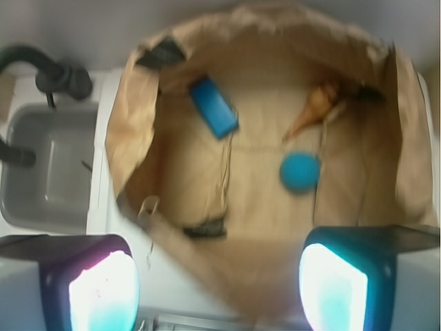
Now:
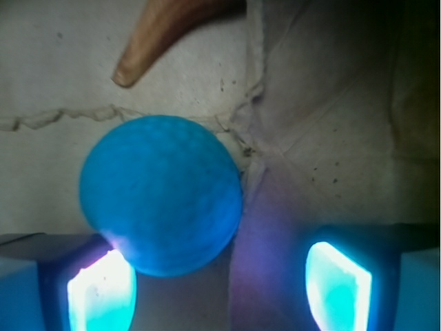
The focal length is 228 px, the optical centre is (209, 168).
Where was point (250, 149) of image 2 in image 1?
[321, 163]
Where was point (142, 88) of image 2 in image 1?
[289, 144]
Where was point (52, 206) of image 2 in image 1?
[259, 175]
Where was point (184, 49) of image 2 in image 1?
[302, 134]
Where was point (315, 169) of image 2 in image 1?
[340, 170]
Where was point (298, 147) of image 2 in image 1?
[335, 163]
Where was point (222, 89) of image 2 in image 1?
[312, 146]
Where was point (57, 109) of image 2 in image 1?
[263, 147]
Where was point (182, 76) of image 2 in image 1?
[301, 141]
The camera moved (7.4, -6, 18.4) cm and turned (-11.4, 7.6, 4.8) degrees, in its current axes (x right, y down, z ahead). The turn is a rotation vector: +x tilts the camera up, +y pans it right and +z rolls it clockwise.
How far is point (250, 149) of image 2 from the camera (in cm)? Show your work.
Same point in image 1: (321, 163)
Lens distortion: small
Without the rotation = (321, 163) rotated by (11.4, -7.6, -4.8) degrees = (285, 110)
Disparity in y = 110 − 149 = -39 px
Pixels from centre = 110 − 168 = -58 px
Depth = (focal length × move down − pixels from centre × move ahead) ÷ disparity = (228 × (-6) − (-58) × 18.4) ÷ (-39) = (-1368 − (-1067.2)) ÷ (-39) = -300.8 ÷ (-39) = 7.7 cm
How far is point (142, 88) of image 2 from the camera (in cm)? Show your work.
Same point in image 1: (289, 144)
Lens distortion: small
Without the rotation = (289, 144) rotated by (11.4, -7.6, -4.8) degrees = (255, 93)
Disparity in x = 255 − 142 = 113 px
Pixels from centre = 255 − 209 = 46 px
Depth = (focal length × move right − pixels from centre × move ahead) ÷ disparity = (228 × 7.4 − 46 × 18.4) ÷ 113 = (1687.2 − 846.4) ÷ 113 = 840.8 ÷ 113 = 7.4 cm
